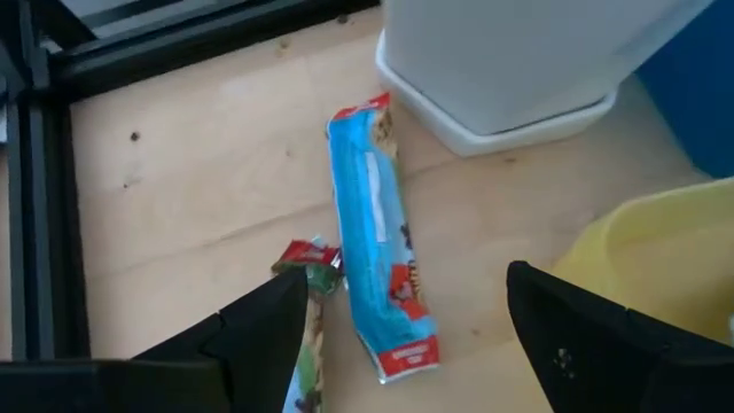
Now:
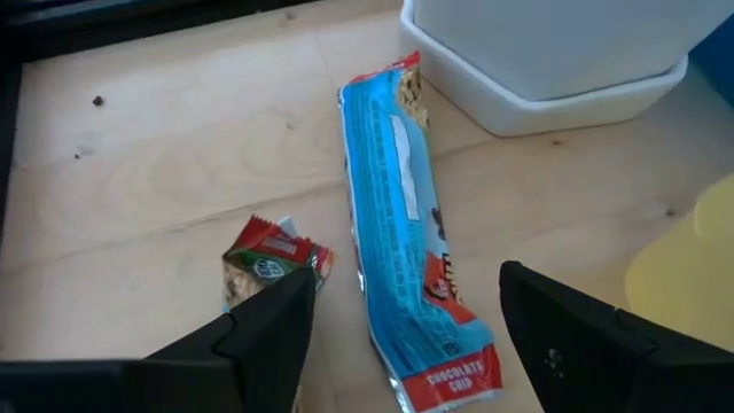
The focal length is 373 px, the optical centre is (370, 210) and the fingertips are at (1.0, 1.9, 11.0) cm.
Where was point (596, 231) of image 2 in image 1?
[535, 236]
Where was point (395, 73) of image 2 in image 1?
[369, 115]
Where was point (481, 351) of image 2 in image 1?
[427, 338]
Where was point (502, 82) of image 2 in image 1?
[457, 120]
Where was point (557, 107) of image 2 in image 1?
[503, 139]
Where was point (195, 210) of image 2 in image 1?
[221, 227]
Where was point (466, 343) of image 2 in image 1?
[417, 333]
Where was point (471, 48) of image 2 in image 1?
[435, 90]
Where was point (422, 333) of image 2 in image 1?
[387, 326]
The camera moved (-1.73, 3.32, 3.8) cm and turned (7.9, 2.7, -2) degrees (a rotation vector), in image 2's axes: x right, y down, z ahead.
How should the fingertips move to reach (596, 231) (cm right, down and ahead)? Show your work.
Match in image 1: (535, 236)
Lens distortion: small
Corrected for the turn = (535, 236) rotated by (-7.9, -2.7, 2) degrees = (516, 293)
Disparity in x = 516 - 596 = -80 px
Pixels from centre = 516 - 370 = 146 px
Depth = (focal length * move right - pixels from centre * move ahead) / disparity = (373 * (-1.73) - 146 * 3.8) / (-80) = (-645.29 - 554.8) / (-80) = -1200.09 / (-80) = 15.0 cm
Right of the camera = (x - centre x) * depth / focal length = (596 - 370) * 15.0 / 373 = 9.1 cm
Down from the camera = (y - centre y) * depth / focal length = (231 - 210) * 15.0 / 373 = 0.8 cm
Offset = (right, down, depth) - fingertips = (9.1, 0.8, 15.0) - (1.0, 1.9, 11.0) = (8.1, -1.1, 4.0) cm
If I closed now, would that point be between the fingertips? no
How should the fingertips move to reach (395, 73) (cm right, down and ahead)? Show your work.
Match in image 1: (369, 115)
Lens distortion: small
Corrected for the turn = (369, 115) rotated by (-7.9, -2.7, 2) degrees = (354, 168)
Disparity in y = 168 - 73 = 95 px
Pixels from centre = 168 - 210 = -42 px
Depth = (focal length * move down - pixels from centre * move ahead) / disparity = (373 * 3.32 - (-42) * 3.8) / 95 = (1238.36 - (-159.6)) / 95 = 1397.96 / 95 = 14.7 cm
Right of the camera = (x - centre x) * depth / focal length = (395 - 370) * 14.7 / 373 = 1.0 cm
Down from the camera = (y - centre y) * depth / focal length = (73 - 210) * 14.7 / 373 = -5.4 cm
Offset = (right, down, depth) - fingertips = (1.0, -5.4, 14.7) - (1.0, 1.9, 11.0) = (0.0, -7.3, 3.7) cm
If I closed now, would that point be between the fingertips? no
